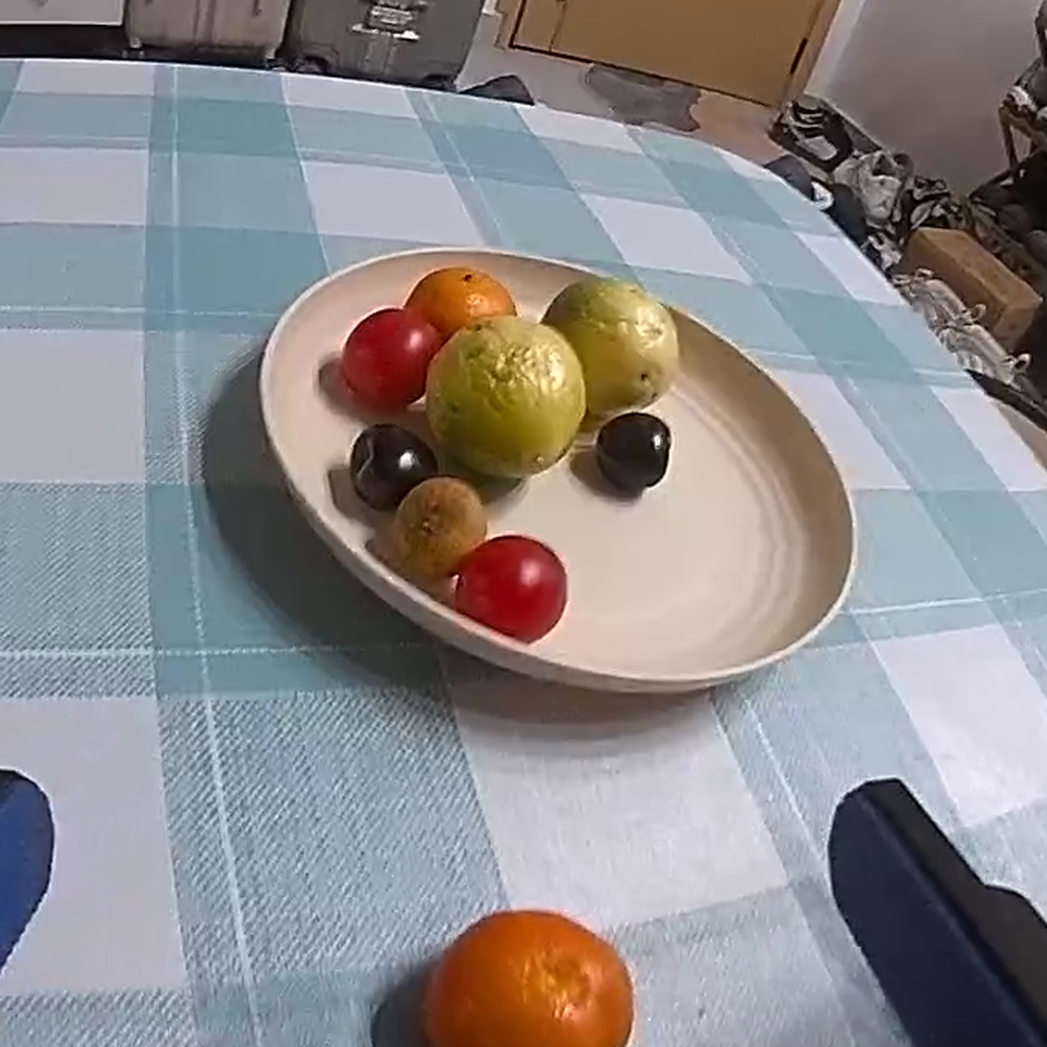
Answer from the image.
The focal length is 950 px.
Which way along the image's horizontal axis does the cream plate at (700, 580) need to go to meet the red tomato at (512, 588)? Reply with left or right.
left
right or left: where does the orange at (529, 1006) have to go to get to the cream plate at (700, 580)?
right
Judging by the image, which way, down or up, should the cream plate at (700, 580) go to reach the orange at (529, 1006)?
down
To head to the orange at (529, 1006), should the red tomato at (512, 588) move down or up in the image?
down
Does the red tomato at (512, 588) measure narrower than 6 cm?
yes
